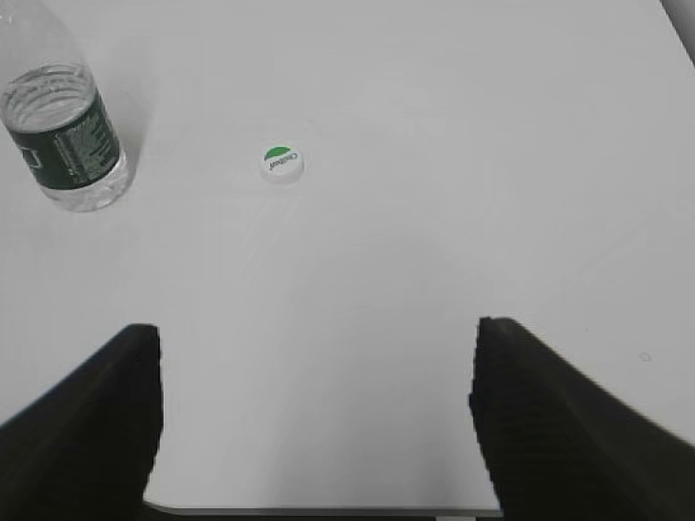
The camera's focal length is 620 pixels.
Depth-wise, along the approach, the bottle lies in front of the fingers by two hundred forty-five millimetres.
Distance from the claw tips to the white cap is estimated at three hundred twenty millimetres.
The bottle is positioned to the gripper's left.
